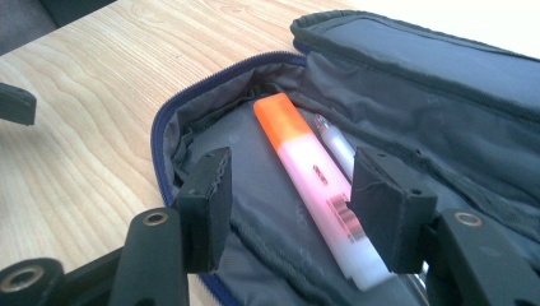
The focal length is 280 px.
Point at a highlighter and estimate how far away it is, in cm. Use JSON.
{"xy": [312, 179], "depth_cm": 14.3}
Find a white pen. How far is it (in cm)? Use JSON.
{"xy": [338, 148], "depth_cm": 16.1}
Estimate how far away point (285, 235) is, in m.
0.138
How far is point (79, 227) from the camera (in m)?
0.168
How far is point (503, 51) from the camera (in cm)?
18.4
